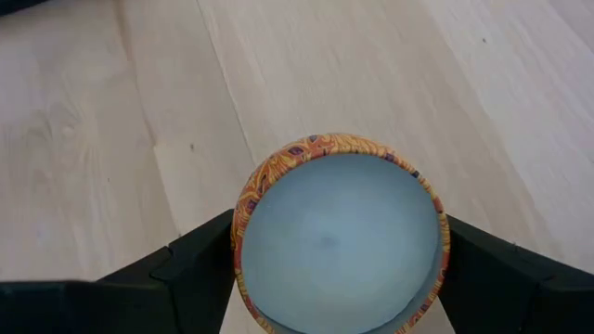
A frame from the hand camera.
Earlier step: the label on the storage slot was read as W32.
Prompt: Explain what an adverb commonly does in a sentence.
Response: An adverb commonly modifies a verb, an adjective or another adverb.

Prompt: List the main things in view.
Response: round patterned object, black gripper fingers, wood-look surface

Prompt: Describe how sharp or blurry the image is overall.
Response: slightly soft, low detail

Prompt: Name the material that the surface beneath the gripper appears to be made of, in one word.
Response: wood

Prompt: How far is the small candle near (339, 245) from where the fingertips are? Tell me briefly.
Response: 1.0 inches, roughly.

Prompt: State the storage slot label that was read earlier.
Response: W32

